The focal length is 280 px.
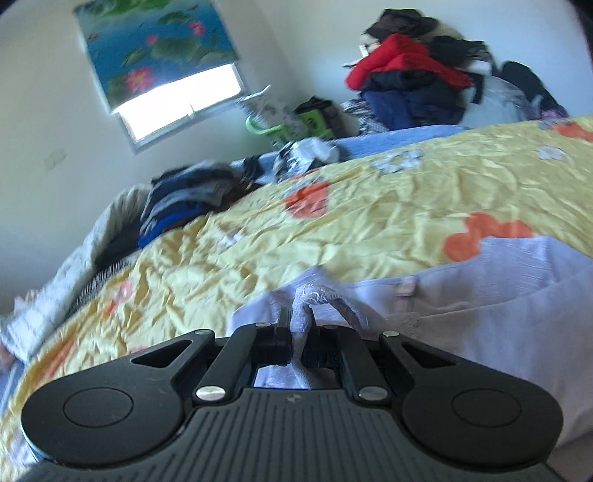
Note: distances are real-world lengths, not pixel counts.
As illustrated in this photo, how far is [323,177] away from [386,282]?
0.354 m

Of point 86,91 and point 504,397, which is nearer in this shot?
point 504,397

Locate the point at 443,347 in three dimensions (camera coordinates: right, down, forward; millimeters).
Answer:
(97, 64, 151)

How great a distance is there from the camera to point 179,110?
1.847 meters

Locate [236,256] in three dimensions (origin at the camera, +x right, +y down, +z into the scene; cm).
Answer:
(-7.9, 1.2, 38.3)

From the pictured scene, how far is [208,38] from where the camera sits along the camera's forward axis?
1.799m

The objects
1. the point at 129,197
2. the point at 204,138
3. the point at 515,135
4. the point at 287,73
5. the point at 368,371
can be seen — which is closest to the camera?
the point at 368,371

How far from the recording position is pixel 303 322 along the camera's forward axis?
0.107 m

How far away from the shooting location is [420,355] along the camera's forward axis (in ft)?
0.245

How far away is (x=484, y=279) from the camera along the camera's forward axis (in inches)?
6.98

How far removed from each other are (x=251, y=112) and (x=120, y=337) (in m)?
1.899

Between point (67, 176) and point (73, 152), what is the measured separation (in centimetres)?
17.4

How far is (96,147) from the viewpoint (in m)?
1.493

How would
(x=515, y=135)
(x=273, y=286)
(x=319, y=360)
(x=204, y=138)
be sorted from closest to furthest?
(x=319, y=360) → (x=273, y=286) → (x=515, y=135) → (x=204, y=138)

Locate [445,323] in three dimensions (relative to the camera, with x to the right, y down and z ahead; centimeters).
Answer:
(10.5, 5.2, 16.4)

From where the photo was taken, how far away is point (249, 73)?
2121mm

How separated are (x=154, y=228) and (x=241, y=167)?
54.6cm

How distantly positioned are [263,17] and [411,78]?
2.033 meters

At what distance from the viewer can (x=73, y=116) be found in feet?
4.342

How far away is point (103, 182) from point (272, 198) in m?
1.681

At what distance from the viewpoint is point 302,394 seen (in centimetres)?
5.6

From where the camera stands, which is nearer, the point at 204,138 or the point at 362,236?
the point at 362,236

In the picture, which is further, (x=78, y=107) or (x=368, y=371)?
(x=78, y=107)
